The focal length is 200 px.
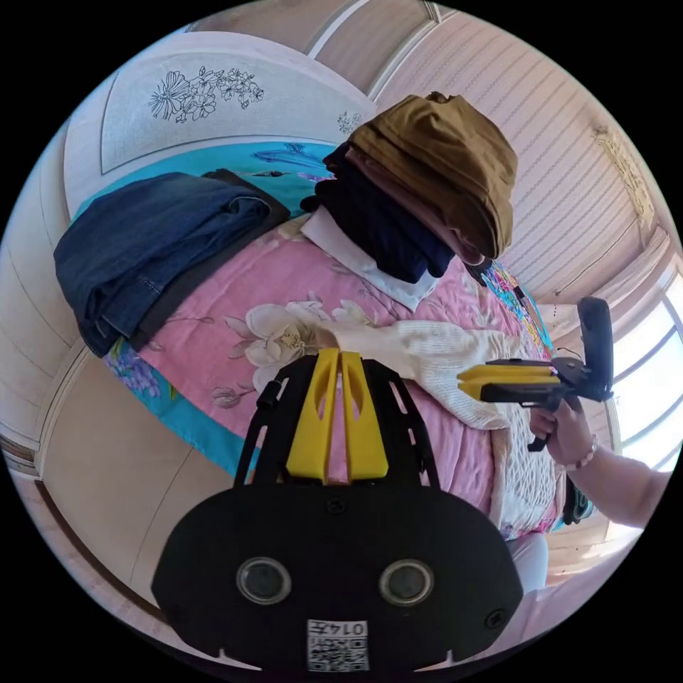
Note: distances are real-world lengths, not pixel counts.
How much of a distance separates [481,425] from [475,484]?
11.2 centimetres

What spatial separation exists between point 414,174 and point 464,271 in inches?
23.41

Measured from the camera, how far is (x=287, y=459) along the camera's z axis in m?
0.063

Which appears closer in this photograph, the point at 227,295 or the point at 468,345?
the point at 227,295

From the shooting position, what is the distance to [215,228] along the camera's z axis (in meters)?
0.208

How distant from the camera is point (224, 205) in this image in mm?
207

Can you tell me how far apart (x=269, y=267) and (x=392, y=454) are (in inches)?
11.28

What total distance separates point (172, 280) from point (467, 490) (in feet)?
1.774

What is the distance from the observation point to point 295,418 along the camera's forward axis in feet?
0.252

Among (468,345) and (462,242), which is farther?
(468,345)

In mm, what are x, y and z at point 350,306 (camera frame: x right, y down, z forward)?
(9, -64, 297)

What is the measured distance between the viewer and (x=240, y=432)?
0.191 meters

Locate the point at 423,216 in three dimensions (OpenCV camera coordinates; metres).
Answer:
(0.119, -0.199, 0.250)

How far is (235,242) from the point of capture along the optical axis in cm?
25.7

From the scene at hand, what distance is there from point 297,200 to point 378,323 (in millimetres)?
408

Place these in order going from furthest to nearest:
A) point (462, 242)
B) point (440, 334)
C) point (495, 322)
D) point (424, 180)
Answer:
point (495, 322) > point (440, 334) > point (462, 242) > point (424, 180)

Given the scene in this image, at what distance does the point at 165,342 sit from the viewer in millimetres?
178

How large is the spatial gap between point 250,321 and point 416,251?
0.875 feet

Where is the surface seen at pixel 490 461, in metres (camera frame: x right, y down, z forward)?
(0.286, 0.220, 0.295)

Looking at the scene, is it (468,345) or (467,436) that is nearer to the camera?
(467,436)

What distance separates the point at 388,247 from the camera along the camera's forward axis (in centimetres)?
28.6

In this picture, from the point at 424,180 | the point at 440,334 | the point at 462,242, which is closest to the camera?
the point at 424,180

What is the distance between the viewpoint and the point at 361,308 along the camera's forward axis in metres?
0.306
